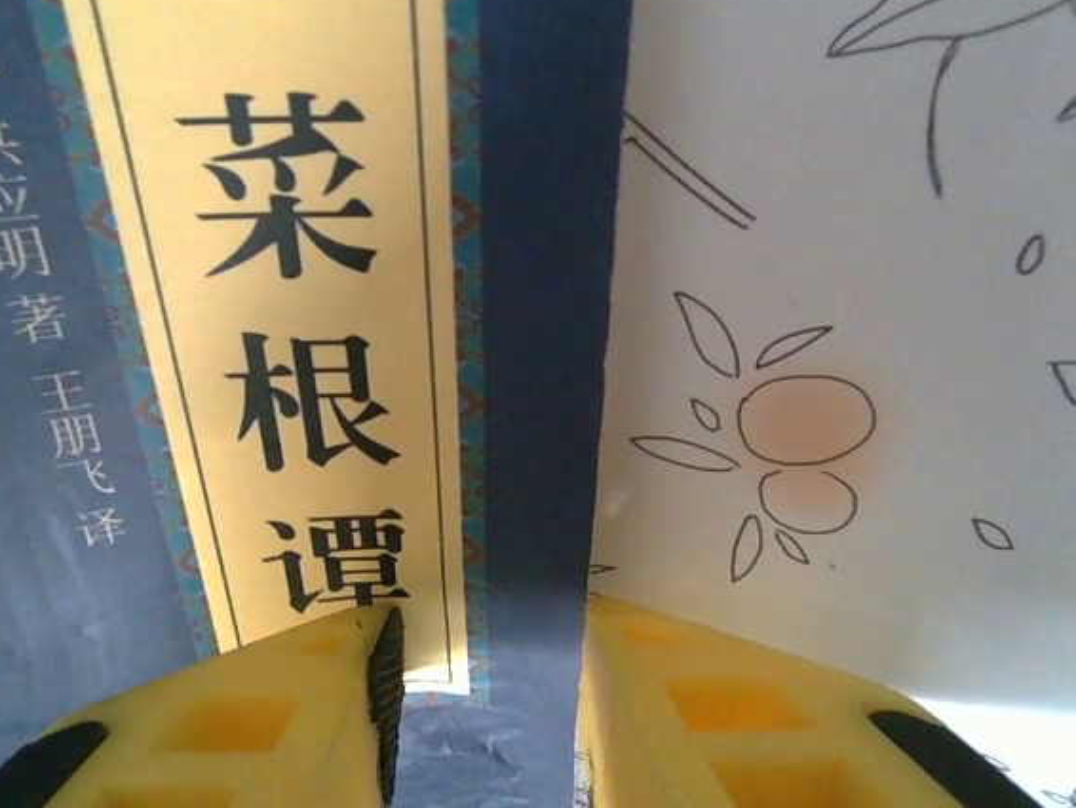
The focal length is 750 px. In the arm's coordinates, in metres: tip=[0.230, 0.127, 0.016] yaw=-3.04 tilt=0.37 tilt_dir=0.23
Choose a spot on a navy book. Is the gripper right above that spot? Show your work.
Navy book: at (525, 468)
Where the gripper would land: (482, 633)
Gap right in the image ≈ 0.005 m
Gap up in the image ≈ 0.029 m
Image right, in the arm's axes = (cos(yaw), sin(yaw)) = (cos(-3.04), sin(-3.04)) = (-0.995, -0.101)
Image up, in the arm's axes = (-sin(yaw), cos(yaw)) = (0.101, -0.995)
Move = gap right × image right + gap up × image up = 0.005 × (-0.995, -0.101) + 0.029 × (0.101, -0.995) = (-0.002, -0.029) m
New position = tip + move = (0.230, 0.127) + (-0.002, -0.029) = (0.228, 0.098) m
Distance to move = √((-0.002)² + (-0.029)²) = 0.029 m
Lined up (within 0.02 m)? 0.029 ≥ 0.02, so no
